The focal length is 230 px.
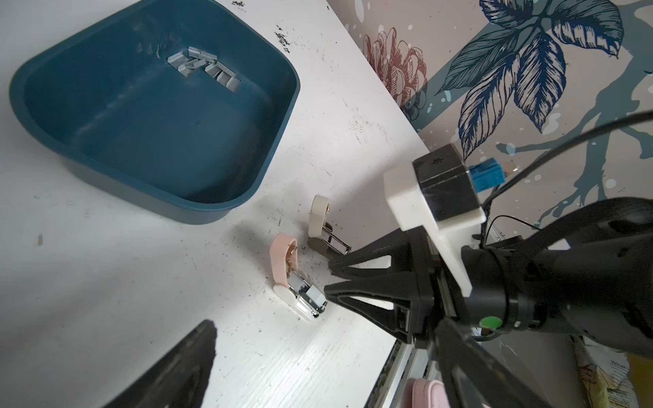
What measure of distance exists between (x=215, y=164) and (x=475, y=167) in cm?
24.7

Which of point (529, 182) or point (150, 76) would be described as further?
point (529, 182)

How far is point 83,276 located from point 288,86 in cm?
27.7

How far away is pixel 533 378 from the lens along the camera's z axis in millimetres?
437

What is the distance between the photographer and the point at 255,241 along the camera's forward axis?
0.253 m

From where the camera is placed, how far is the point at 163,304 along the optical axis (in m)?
0.188

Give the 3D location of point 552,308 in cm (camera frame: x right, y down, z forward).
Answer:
(15.3, 6.9, 15.5)

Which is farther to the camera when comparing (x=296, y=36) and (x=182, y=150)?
(x=296, y=36)

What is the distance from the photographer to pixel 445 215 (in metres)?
0.133

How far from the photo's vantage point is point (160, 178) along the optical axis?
0.223 m

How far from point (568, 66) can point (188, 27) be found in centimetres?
66.2

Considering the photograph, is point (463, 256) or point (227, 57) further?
point (227, 57)

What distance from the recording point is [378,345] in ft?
0.938

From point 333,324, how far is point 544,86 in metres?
0.609

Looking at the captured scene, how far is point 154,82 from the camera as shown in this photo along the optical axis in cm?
25.8

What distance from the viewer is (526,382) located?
418mm

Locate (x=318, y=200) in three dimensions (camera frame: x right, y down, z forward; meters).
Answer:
(-0.007, 0.002, 0.236)
